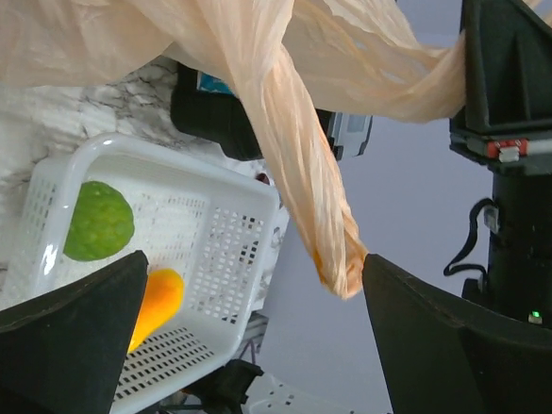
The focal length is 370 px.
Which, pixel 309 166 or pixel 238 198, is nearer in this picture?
pixel 309 166

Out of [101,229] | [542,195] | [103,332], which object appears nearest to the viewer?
[103,332]

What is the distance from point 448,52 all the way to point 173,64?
32.7 centimetres

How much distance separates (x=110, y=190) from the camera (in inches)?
13.42

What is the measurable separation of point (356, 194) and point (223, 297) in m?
0.43

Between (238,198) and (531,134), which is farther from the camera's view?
(238,198)

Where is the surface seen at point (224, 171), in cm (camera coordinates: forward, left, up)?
(40.0, 5.6, 3.9)

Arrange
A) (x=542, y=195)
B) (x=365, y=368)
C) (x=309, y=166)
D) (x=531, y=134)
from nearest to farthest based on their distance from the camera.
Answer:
(x=309, y=166) → (x=531, y=134) → (x=542, y=195) → (x=365, y=368)

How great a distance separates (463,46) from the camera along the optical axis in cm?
20.6

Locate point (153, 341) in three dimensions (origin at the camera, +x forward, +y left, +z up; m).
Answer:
(0.481, 0.162, -0.178)

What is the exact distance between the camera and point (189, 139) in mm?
496

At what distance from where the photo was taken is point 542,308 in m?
0.23

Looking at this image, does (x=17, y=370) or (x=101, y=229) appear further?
(x=101, y=229)

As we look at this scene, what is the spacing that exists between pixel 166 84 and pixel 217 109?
95 millimetres

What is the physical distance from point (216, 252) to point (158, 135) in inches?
8.09

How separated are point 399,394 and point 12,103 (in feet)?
1.13

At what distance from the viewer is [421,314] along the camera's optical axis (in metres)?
0.09

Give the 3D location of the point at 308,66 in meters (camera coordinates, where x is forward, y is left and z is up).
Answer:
(0.247, -0.021, 0.094)

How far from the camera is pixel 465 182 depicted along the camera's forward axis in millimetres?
777

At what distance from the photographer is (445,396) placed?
2.99 inches

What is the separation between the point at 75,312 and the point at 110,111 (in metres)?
0.34

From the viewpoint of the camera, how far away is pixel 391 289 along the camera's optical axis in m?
0.11

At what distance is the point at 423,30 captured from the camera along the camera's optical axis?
0.84m
